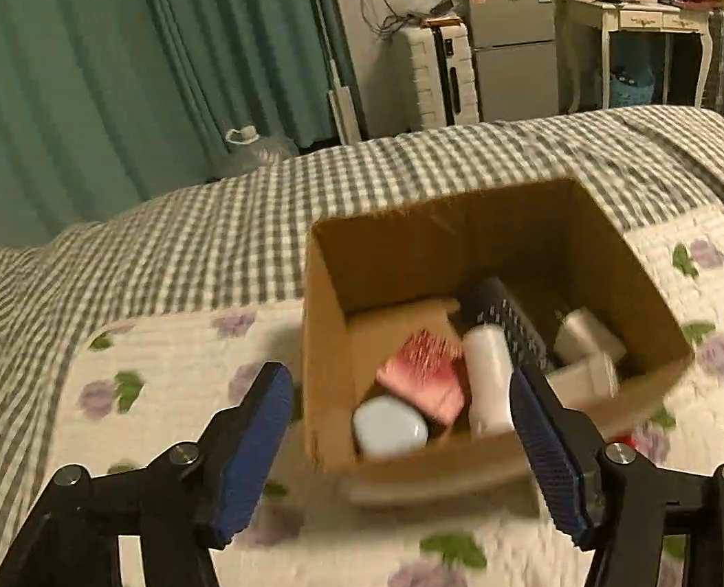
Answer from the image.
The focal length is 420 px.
Operator: Find a white bottle and give the pixel.
Robot: (489, 375)
Operator: At which pixel can you see the pink patterned box, and how far away, in inches?
Robot: (425, 375), 12 in
Operator: Checking: how far is the black remote from my camera right now? No need to be exact.
Robot: 12 in
Operator: In this image, which is closer: pixel (645, 360) or pixel (177, 39)?
Robot: pixel (645, 360)
Operator: Compare the depth of pixel (271, 12) and pixel (490, 402); which is closer to the camera?
Robot: pixel (490, 402)
